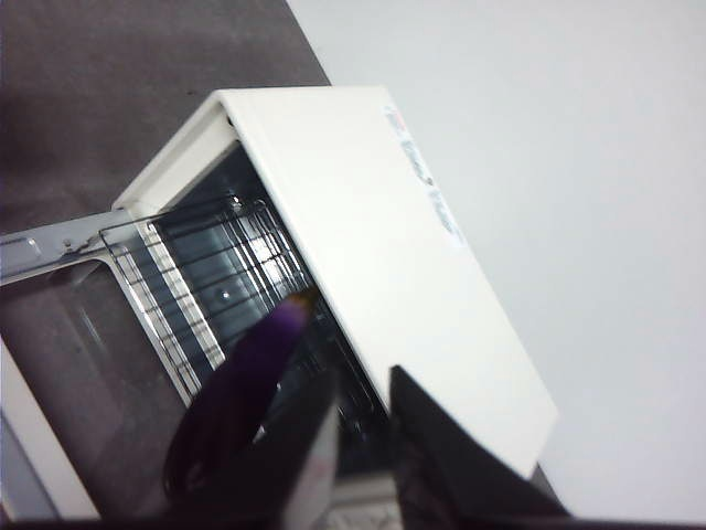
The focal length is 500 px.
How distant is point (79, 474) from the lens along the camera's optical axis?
0.36 metres

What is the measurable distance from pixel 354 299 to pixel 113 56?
15.14 inches

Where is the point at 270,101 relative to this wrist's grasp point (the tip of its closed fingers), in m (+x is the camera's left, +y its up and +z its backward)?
(0.062, 0.139, -0.214)

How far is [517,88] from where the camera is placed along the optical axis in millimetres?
649

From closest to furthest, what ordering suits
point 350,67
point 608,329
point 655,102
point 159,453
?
1. point 159,453
2. point 655,102
3. point 608,329
4. point 350,67

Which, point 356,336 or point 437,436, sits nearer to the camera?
point 437,436

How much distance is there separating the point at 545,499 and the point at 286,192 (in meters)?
0.27

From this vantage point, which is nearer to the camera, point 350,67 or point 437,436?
point 437,436

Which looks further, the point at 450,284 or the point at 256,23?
the point at 256,23

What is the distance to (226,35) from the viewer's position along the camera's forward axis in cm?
64.5

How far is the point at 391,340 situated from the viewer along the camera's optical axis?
1.102 feet

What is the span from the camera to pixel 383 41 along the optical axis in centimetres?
72.8

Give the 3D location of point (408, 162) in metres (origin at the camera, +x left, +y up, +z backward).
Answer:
(-0.042, 0.090, -0.444)

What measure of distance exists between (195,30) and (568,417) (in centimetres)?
74.4

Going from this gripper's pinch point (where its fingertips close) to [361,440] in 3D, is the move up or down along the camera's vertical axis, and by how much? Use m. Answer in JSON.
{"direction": "down", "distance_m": 0.098}

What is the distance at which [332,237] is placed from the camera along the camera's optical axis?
0.33m

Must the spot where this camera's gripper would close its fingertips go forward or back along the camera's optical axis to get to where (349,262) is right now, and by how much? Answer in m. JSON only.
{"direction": "forward", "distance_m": 0.212}

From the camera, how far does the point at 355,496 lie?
1.187ft

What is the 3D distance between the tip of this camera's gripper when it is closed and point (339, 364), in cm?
32.9

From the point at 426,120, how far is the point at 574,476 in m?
0.59

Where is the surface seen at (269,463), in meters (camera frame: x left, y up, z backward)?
(0.014, -0.031, -0.078)

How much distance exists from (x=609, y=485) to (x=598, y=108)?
1.802 feet

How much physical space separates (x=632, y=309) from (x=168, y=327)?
22.31 inches

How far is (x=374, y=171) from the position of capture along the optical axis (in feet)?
1.30

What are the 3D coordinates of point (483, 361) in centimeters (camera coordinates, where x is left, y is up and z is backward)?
(-10.1, -8.1, -41.1)

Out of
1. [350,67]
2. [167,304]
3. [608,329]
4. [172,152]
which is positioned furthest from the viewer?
[350,67]

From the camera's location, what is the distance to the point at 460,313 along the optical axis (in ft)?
1.35
